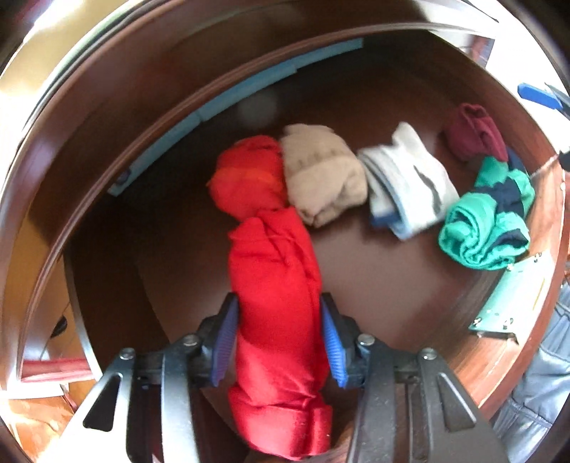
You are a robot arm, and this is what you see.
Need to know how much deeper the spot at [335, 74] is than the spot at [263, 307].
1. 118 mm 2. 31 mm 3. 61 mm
1.

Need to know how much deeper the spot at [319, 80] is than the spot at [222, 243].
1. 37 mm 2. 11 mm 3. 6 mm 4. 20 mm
1.

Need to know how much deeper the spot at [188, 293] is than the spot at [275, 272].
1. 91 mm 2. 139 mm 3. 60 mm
3.

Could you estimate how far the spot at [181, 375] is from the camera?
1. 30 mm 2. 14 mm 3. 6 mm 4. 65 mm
4.

